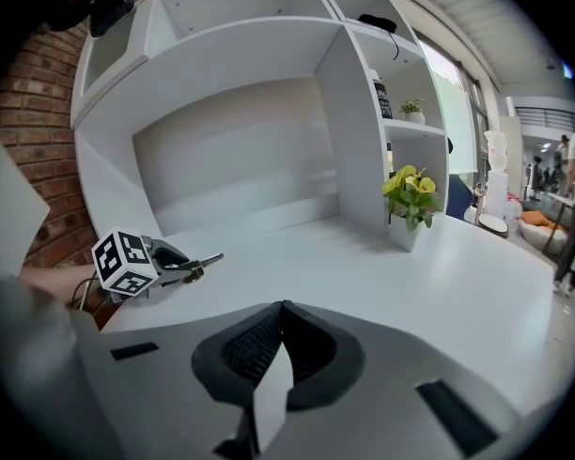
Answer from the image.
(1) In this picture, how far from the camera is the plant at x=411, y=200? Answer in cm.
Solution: About 18.4 cm from the camera.
